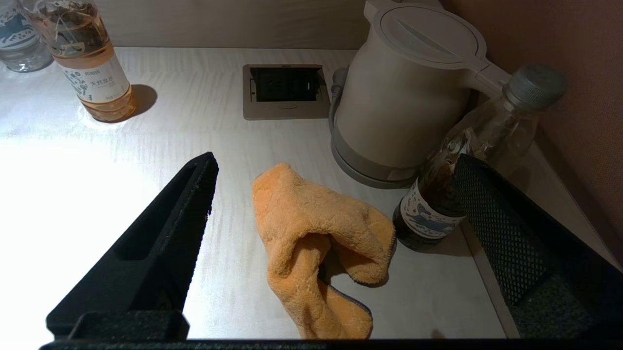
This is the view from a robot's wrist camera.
**Now find how far the dark bottle @ 438,204 is from the cloth @ 311,228.
1. 8.7 inches 2. 4.9 inches 3. 15.5 inches**
2.

**Is the cloth @ 311,228 less than 7 inches away from where the picture was taken?
1. No 2. Yes**
1.

**Find which of the dark bottle @ 438,204 and the spot at 27,89 lies farther from the camera.
1. the dark bottle @ 438,204 2. the spot at 27,89**
2.

**the spot at 541,260 vs the spot at 45,14, which is further away
1. the spot at 541,260 2. the spot at 45,14**
2.

**In the actual world, the spot at 236,312 is how far from the spot at 45,14?
1. 9.2 inches 2. 14.5 inches**
2.

